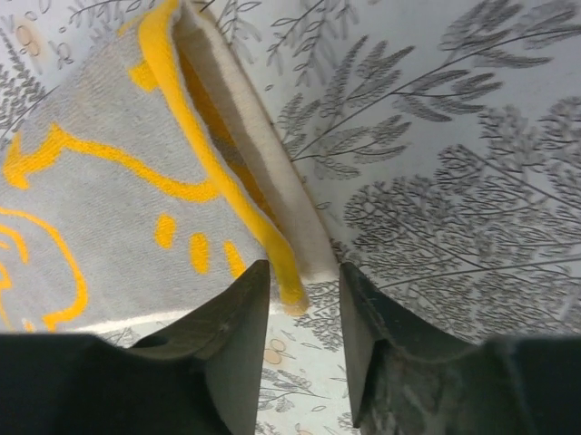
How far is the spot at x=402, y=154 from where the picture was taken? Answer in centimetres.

12.6 cm

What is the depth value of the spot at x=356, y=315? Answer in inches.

4.3 in

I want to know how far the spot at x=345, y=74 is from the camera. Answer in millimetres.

123 mm

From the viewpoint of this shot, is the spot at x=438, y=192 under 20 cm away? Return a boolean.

true

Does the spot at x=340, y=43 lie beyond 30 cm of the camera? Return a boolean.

false

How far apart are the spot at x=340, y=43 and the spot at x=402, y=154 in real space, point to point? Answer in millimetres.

39 mm

